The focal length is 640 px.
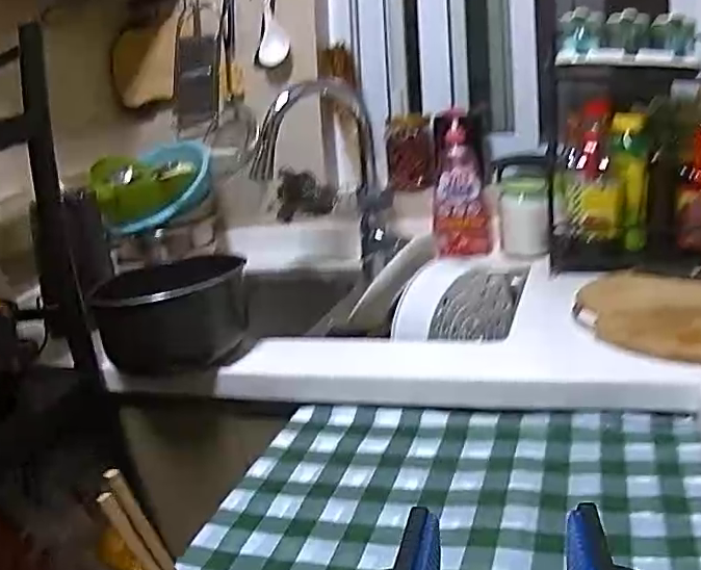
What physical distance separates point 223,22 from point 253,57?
0.385ft

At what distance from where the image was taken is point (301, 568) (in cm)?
51.1

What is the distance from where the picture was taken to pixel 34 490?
93.1 centimetres

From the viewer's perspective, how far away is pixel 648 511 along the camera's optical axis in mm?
501

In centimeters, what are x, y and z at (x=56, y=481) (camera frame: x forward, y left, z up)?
(96.0, 50.9, -30.1)

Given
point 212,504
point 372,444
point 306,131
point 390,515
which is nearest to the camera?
point 390,515

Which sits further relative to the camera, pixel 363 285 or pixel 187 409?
pixel 363 285

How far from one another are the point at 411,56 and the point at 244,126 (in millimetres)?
383

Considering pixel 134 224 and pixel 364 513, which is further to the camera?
pixel 134 224

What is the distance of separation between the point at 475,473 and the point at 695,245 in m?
0.622

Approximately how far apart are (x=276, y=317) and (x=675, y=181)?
0.712 metres

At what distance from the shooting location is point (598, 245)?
1.016 metres

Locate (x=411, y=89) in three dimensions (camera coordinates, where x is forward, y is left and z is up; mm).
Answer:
(1342, -117, 424)

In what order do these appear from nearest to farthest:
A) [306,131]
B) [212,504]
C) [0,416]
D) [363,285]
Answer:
[0,416]
[212,504]
[363,285]
[306,131]

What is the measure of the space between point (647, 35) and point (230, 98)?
2.804ft

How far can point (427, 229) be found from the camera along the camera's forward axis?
119.8 centimetres

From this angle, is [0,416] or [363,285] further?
[363,285]

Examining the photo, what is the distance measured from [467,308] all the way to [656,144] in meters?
0.471

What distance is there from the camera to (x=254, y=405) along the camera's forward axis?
832mm

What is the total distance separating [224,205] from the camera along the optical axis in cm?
141.7

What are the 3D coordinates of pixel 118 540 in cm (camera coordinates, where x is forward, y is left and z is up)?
(95.4, 40.5, -39.9)

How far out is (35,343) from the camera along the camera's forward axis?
1.039 m

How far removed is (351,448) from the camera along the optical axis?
2.272 feet
